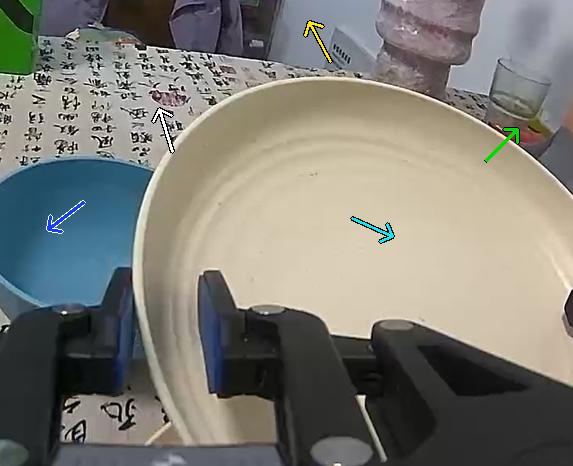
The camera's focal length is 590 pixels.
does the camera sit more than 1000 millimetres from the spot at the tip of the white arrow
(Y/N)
N.
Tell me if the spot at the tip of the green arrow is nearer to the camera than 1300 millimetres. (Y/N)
Y.
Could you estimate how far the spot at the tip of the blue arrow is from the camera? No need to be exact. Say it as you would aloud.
Three hundred sixty-seven millimetres.
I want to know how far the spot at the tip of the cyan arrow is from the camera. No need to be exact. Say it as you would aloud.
Two hundred twenty-three millimetres.
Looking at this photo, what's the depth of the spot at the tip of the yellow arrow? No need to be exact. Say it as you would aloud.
One thousand nine hundred fifty-five millimetres.
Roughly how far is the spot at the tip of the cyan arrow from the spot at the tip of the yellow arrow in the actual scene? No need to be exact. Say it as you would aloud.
One thousand eight hundred seventy-eight millimetres.
